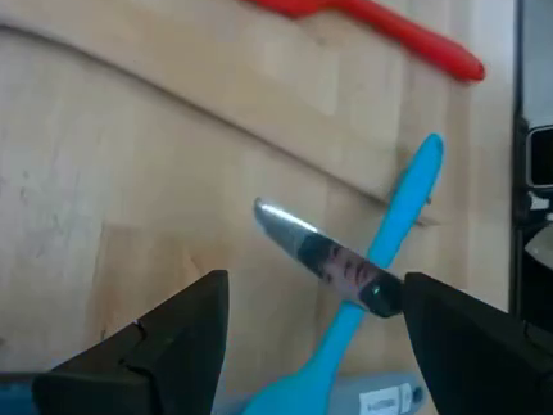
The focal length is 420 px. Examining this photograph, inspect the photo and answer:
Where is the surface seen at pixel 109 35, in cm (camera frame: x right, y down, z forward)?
(-4.6, -4.7, 11.5)

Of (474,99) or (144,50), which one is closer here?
(144,50)

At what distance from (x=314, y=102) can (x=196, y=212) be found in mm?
71

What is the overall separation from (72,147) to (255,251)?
6.7cm

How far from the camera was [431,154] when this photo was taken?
196 mm

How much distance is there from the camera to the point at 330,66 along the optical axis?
6.98 inches

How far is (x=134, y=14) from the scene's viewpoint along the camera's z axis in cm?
11.9

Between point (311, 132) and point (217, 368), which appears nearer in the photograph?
point (217, 368)

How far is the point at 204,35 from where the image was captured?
137 millimetres

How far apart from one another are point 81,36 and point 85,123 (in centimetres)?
2.3

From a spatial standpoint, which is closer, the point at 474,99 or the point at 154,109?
the point at 154,109

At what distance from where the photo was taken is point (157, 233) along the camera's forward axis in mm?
124

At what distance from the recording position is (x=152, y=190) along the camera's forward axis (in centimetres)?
12.3

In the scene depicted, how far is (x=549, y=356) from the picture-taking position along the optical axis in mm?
62

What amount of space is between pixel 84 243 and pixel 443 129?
20.0cm

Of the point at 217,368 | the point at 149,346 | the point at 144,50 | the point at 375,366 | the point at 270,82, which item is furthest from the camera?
the point at 375,366

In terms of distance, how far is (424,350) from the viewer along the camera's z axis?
0.09m

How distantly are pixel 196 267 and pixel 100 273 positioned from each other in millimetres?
29

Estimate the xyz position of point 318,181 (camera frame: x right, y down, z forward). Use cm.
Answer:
(1.7, -1.0, 16.9)

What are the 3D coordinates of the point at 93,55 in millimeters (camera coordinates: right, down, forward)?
(-50, -42, 115)

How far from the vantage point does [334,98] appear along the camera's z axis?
0.18 meters

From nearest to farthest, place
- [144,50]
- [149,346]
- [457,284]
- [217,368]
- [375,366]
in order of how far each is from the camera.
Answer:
[149,346], [217,368], [144,50], [375,366], [457,284]

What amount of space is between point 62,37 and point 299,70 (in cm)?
8.7
